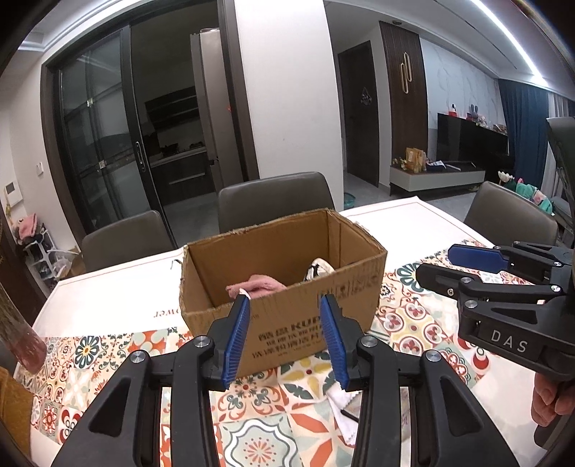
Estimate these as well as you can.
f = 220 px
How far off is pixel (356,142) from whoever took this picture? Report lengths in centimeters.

around 303.9 centimeters

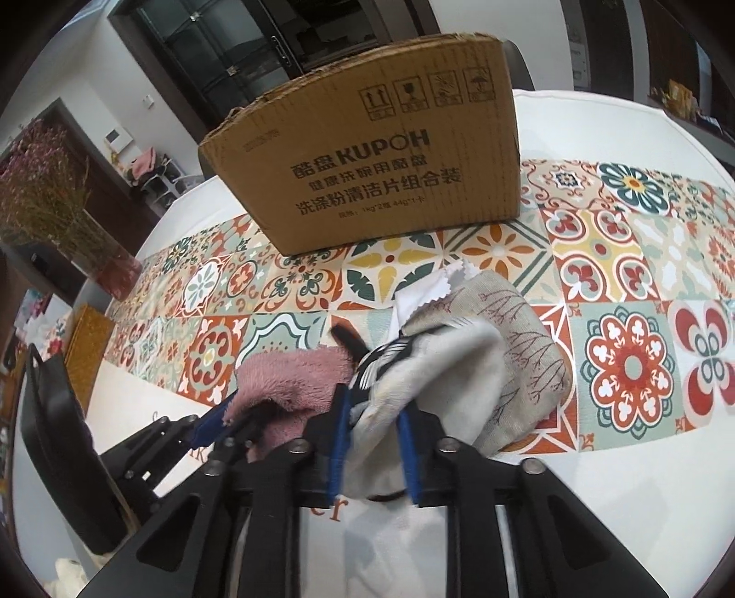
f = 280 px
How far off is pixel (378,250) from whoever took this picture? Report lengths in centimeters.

around 24.6 centimeters

